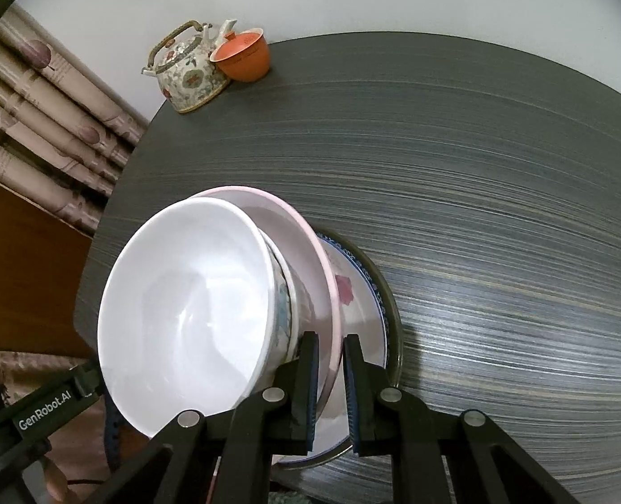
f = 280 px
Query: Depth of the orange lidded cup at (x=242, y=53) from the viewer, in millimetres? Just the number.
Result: 293
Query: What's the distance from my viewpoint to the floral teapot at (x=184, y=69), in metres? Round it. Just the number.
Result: 0.32
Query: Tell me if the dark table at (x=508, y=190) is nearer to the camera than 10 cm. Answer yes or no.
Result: no
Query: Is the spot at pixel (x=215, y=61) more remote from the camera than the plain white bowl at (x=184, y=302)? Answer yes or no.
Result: yes
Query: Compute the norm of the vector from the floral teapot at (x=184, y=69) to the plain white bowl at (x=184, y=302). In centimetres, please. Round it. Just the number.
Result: 37
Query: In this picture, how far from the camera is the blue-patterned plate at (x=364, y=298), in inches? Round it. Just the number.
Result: 7
